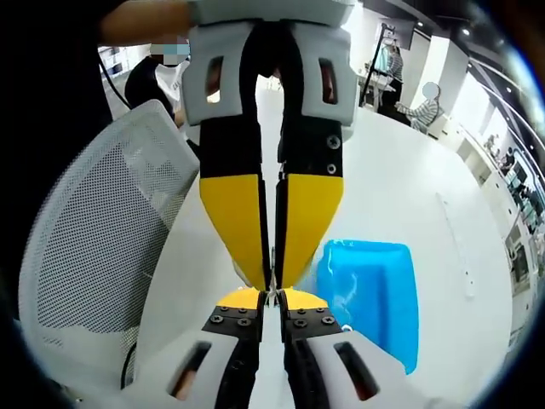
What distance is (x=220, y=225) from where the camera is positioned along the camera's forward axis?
0.062 metres

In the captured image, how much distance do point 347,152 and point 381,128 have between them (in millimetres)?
295

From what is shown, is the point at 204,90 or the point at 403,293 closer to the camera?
the point at 204,90

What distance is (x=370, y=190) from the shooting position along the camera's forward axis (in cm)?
31.0

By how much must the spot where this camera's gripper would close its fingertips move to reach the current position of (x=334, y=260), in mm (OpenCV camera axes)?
(69, 2, 80)

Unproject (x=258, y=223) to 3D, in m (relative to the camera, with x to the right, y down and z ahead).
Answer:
(-0.005, 0.005, 0.062)

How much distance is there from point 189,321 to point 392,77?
6.915 feet

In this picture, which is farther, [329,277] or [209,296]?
[209,296]

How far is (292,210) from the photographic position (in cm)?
6.3

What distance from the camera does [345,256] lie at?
197 millimetres

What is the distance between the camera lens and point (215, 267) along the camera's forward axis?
207mm

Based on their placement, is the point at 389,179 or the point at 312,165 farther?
the point at 389,179

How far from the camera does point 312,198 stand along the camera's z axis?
0.062m

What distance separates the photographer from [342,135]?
0.214 ft

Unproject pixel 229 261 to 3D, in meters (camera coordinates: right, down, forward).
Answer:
(-0.056, 0.066, 0.214)

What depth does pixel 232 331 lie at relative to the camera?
60mm

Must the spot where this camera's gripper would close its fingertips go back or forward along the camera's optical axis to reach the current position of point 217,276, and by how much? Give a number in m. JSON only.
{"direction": "forward", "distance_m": 0.075}

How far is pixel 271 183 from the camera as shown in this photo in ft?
0.978

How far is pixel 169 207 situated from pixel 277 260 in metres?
0.260

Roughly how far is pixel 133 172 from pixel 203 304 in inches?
8.17

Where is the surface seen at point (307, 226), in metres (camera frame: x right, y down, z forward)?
(0.012, 0.006, 0.064)

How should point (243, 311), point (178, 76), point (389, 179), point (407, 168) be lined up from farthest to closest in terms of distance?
point (178, 76) → point (407, 168) → point (389, 179) → point (243, 311)

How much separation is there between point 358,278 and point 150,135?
0.370 metres

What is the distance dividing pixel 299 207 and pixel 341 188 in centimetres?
1.7

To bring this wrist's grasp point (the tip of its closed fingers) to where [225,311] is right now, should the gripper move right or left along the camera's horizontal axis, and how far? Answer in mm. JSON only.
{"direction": "left", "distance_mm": 28}

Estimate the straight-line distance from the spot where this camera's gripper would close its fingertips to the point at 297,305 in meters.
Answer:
0.042

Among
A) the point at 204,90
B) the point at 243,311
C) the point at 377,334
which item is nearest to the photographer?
the point at 204,90
